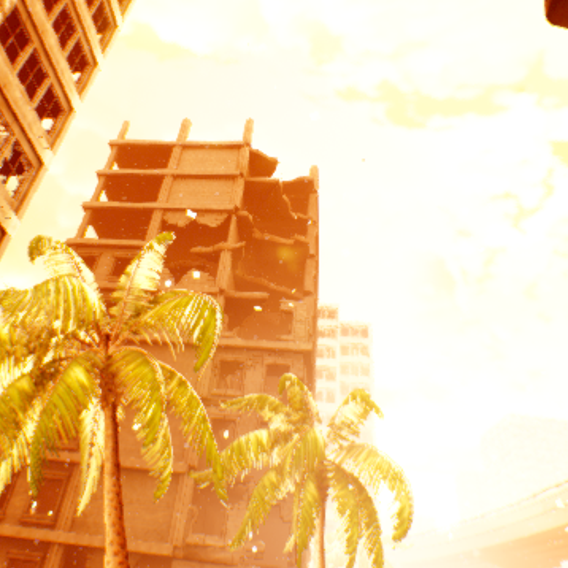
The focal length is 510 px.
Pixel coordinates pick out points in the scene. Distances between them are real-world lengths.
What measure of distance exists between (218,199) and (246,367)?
1199 centimetres

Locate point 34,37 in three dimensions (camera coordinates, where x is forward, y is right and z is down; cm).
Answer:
(1535, -835, -820)

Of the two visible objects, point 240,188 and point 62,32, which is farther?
point 240,188

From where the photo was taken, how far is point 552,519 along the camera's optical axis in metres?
59.9

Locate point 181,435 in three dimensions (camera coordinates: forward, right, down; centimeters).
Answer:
(2547, -502, 700)

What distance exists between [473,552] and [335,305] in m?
36.8

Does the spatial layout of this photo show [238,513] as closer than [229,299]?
Yes

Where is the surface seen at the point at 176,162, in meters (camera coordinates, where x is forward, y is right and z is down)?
(35.17, -7.80, -8.84)

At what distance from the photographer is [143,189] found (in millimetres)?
35879

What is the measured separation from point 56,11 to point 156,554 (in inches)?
864

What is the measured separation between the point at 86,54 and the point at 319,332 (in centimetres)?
6225

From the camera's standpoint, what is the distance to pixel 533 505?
2484 inches

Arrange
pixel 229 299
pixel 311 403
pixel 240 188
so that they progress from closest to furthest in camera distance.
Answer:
pixel 311 403 < pixel 229 299 < pixel 240 188

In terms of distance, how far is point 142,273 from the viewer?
12.6m

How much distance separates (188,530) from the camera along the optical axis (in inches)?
921

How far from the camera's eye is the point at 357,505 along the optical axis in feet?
54.9

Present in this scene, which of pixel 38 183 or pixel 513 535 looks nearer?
pixel 38 183

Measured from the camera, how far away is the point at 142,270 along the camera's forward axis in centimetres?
1258

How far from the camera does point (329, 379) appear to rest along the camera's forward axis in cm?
7116

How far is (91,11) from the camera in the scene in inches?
748

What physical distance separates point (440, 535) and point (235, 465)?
256 feet

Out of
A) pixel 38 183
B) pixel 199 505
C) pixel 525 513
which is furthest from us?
pixel 525 513

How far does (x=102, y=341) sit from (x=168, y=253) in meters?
24.0
